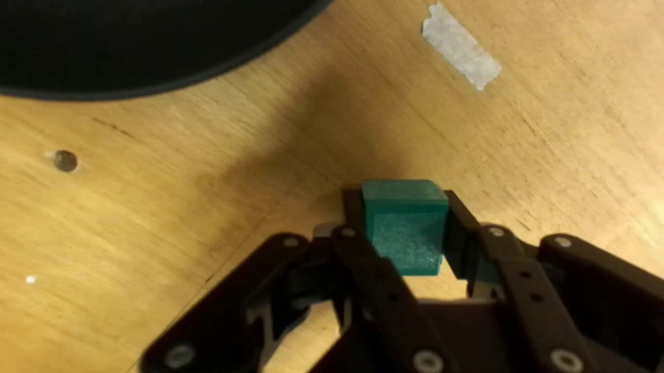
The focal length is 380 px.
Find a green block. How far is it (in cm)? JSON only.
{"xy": [406, 241], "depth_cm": 14.9}
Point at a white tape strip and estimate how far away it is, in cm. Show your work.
Position in the image: (460, 46)
Edge pixels: (445, 59), (470, 34)
Apparent size = √((470 - 445)² + (59 - 34)²) = 35 px
Physical size ≈ 1.4 cm
Distance from the camera = focal length × physical size / apparent size = 380 × 1.4 / 35 = 15.2 cm
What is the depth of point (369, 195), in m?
0.15
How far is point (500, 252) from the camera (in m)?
0.11
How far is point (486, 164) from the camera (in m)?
0.18
